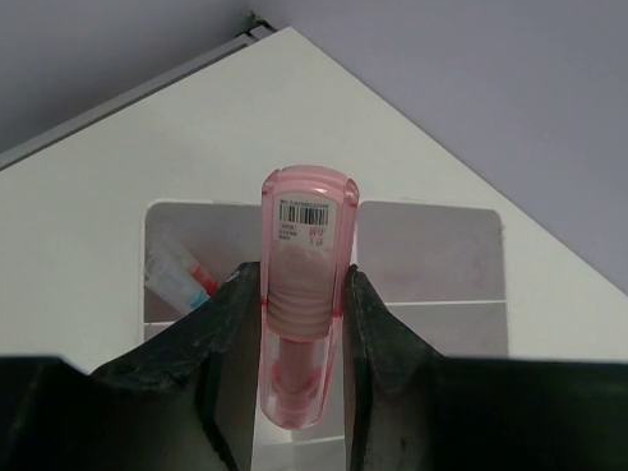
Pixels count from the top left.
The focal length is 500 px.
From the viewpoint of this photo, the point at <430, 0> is 430 mm away.
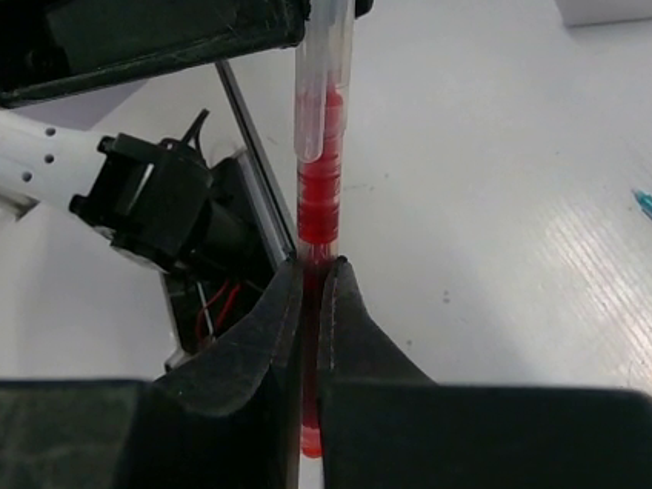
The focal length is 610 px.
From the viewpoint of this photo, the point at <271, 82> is 606 mm away.
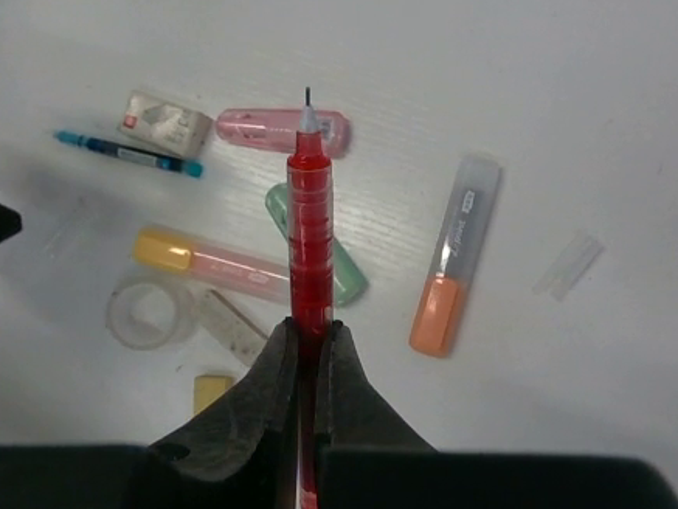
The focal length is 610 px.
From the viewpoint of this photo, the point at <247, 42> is 401 mm away.
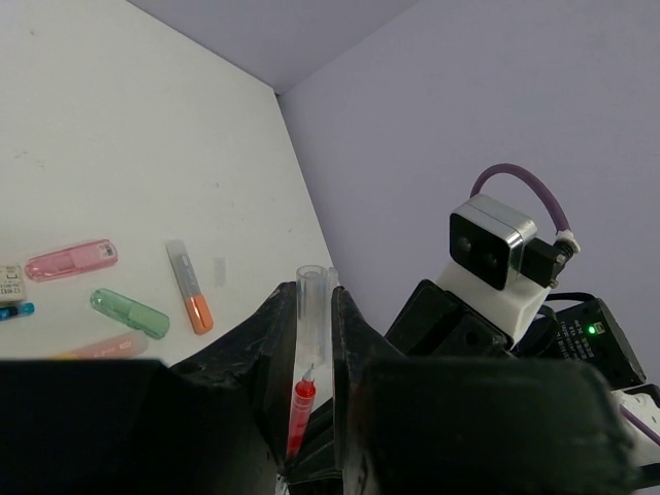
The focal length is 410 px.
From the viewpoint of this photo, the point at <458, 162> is 778 mm away.
